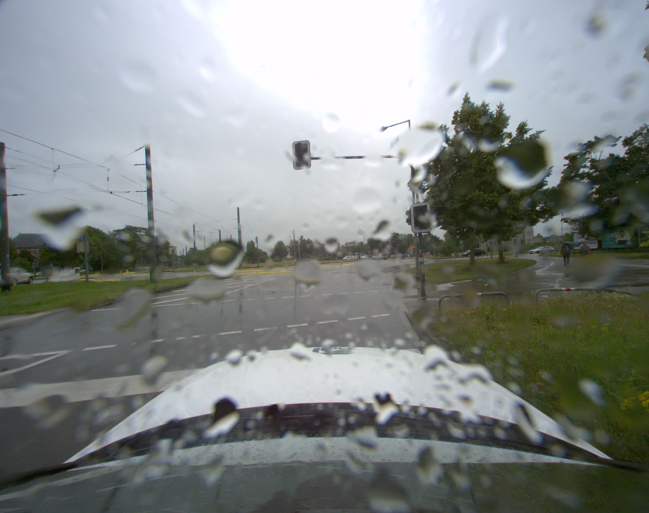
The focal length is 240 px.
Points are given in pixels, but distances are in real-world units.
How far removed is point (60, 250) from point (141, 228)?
24420 millimetres

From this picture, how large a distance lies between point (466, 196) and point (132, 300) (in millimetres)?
17239

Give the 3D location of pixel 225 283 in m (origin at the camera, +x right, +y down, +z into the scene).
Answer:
(-6.05, 1.65, 14.24)

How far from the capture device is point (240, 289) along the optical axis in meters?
11.5

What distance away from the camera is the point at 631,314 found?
4.04m

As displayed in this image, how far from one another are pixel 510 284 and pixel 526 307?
5733 millimetres

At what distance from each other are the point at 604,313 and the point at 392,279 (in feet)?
34.6

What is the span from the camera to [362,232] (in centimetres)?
4527

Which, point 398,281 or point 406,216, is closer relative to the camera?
point 406,216

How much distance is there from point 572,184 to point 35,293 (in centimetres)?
5892

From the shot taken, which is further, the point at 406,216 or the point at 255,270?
the point at 255,270

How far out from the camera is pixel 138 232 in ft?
239

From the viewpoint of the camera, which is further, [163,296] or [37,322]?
[163,296]

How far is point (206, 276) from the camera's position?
17.6 meters

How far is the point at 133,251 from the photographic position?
70.8m

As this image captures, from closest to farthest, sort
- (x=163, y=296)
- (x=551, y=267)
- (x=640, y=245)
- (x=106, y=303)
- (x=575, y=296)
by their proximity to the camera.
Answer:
1. (x=575, y=296)
2. (x=106, y=303)
3. (x=163, y=296)
4. (x=551, y=267)
5. (x=640, y=245)

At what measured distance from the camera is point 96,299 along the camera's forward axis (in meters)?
8.51

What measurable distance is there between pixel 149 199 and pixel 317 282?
442 inches

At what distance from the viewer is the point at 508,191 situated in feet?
48.7

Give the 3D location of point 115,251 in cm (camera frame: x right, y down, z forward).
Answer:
(-6447, -96, 7327)

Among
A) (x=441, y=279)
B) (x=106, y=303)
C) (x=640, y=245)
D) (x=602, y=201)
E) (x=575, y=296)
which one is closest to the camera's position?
(x=575, y=296)

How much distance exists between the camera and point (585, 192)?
34.8 metres

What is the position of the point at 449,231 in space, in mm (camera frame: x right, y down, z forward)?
(11881, -2301, 23884)
